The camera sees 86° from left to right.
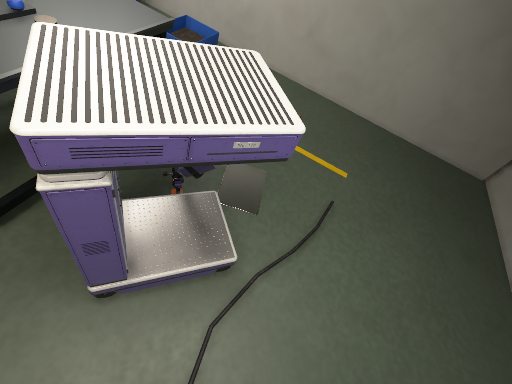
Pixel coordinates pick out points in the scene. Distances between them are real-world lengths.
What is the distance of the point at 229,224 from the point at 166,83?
125.6cm

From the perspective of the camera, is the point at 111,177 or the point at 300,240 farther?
the point at 300,240

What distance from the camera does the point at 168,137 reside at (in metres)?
0.71

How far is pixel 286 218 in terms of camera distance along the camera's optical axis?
6.938 feet

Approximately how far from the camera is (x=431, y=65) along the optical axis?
2834 millimetres

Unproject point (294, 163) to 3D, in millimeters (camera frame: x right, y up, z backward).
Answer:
(358, 265, -2541)

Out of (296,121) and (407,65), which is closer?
(296,121)

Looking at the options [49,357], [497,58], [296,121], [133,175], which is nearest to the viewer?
[296,121]

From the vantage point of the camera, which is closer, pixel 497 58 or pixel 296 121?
pixel 296 121

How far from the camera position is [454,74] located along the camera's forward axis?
2802 mm

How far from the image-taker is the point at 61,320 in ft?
4.36

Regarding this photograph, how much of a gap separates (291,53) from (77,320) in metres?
3.33

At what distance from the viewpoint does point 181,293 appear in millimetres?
1562

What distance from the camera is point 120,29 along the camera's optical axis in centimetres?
154.7

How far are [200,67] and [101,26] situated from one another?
1018mm

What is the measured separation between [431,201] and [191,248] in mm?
2498

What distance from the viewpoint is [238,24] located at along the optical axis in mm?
3381

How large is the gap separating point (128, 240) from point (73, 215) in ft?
2.23

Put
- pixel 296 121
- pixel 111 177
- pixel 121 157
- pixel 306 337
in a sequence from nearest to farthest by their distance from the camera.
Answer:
pixel 121 157
pixel 111 177
pixel 296 121
pixel 306 337

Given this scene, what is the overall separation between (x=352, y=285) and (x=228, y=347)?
95.7 centimetres

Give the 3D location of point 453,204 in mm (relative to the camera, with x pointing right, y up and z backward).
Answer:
(2071, -131, -2867)

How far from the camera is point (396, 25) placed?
2.75 m

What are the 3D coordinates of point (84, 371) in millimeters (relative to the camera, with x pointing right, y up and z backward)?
(-778, -814, -1240)
